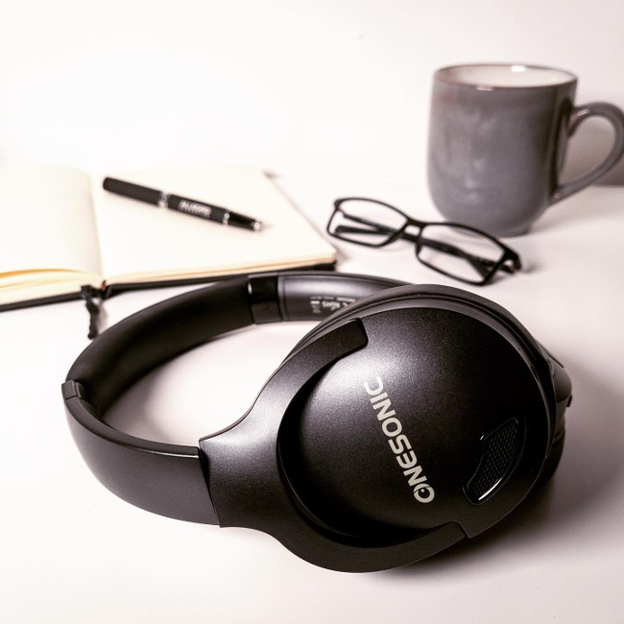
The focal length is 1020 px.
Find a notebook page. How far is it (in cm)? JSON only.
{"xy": [199, 237], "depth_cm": 57.3}
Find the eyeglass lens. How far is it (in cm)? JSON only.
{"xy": [458, 252], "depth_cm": 57.4}
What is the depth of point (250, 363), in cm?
48.4
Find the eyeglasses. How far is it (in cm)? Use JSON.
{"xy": [429, 239], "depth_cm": 59.3}
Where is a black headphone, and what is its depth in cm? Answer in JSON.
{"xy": [339, 418], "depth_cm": 37.2}
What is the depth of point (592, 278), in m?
0.55
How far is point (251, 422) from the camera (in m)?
0.38
